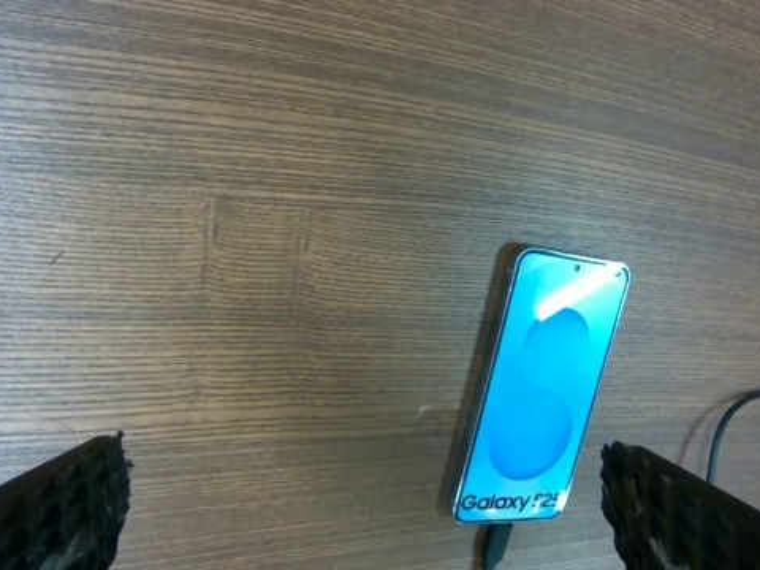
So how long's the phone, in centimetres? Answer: Roughly 14.5 cm at its longest.
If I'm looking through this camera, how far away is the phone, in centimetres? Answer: Depth: 25.1 cm.
